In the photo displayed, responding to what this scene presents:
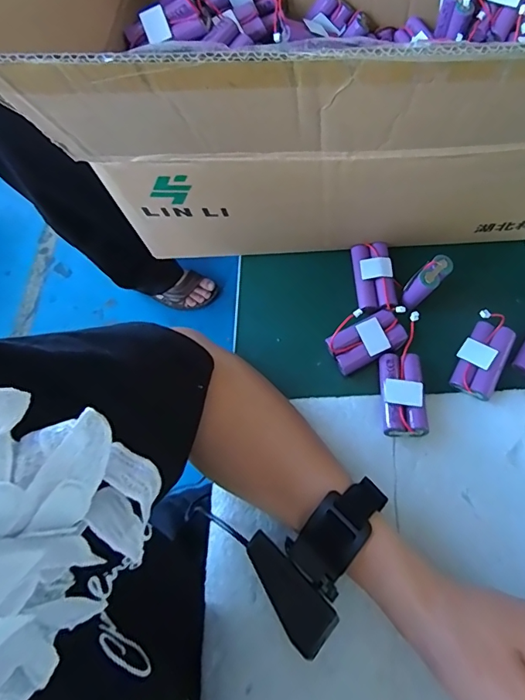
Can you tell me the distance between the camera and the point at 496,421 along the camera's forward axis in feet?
1.201

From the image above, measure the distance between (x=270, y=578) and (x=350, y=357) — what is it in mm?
162

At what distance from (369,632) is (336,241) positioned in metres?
0.296

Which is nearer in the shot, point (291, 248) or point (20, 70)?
point (20, 70)

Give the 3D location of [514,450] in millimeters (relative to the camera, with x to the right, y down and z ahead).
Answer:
(203, 76, 357)

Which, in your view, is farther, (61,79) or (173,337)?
(173,337)

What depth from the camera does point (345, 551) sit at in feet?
1.012

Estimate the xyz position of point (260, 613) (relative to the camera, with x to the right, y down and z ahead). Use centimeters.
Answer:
(0.6, 16.6, 36.2)

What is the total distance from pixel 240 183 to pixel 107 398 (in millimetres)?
170

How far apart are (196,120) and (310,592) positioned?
300 mm

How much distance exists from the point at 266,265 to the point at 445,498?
257 mm

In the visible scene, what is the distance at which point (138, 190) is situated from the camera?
34.6 cm

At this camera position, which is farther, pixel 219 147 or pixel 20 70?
pixel 219 147

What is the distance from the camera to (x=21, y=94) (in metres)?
0.232

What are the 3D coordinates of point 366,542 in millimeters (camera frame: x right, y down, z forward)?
(68, 111, 305)

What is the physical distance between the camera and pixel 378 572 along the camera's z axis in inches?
11.74

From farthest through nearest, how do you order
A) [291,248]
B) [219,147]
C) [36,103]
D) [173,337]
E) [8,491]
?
[291,248], [173,337], [219,147], [36,103], [8,491]

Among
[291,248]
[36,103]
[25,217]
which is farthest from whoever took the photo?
[25,217]

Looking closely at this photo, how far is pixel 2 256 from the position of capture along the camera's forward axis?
1396mm

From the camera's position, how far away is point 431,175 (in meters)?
0.301

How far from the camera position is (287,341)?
16.76 inches

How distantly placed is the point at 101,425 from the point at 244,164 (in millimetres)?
188

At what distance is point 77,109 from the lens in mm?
245
